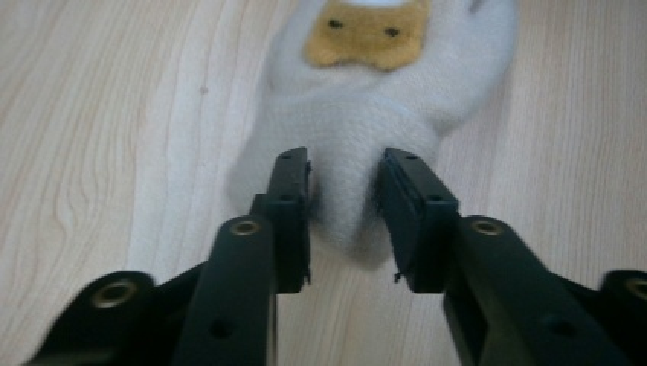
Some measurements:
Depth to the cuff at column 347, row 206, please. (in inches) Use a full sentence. The estimated depth of the cuff at column 347, row 206 from the camera is 4.4 inches.
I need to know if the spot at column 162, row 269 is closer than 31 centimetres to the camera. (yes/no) yes
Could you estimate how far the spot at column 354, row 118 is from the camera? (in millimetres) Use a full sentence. In camera coordinates, the spot at column 354, row 118 has a depth of 121 millimetres.
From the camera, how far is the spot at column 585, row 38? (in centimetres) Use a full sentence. From the viewpoint of this photo, the spot at column 585, row 38 is 17.6 centimetres away.
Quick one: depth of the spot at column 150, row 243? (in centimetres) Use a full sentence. Looking through the camera, the spot at column 150, row 243 is about 15.5 centimetres away.
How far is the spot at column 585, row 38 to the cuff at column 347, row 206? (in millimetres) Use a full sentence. The spot at column 585, row 38 and the cuff at column 347, row 206 are 169 millimetres apart.
